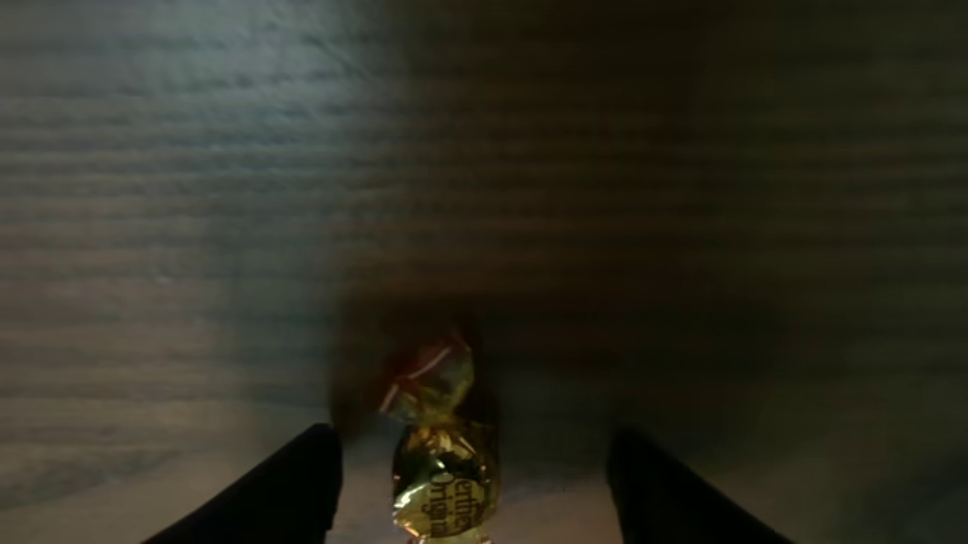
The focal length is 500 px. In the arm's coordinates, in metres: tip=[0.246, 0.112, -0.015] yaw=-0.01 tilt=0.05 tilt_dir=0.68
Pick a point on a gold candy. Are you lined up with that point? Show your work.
Gold candy: at (439, 451)
Spot straight below the gripper: (482, 428)
Error right in the picture ≈ -0.008 m
Error up in the picture ≈ 0.005 m (measured parallel to the ground, though from here the point appears below the landing spot)
Picture right, in the arm's axes = (cos(yaw), sin(yaw)) = (cos(-0.01), sin(-0.01)) = (1.000, -0.010)
Picture up, in the arm's axes = (-sin(yaw), cos(yaw)) = (0.010, 1.000)
Move = error right · picture right + error up · picture up = -0.008 · (1.000, -0.010) + 0.005 · (0.010, 1.000) = (-0.008, 0.005) m
Goal = tip + move = (0.246, 0.112) + (-0.008, 0.005) = (0.238, 0.117) m
Length of the move = √((-0.008)² + 0.005²) = 0.009 m
Lined up (within 0.02 m)? 0.009 < 0.02, so yes
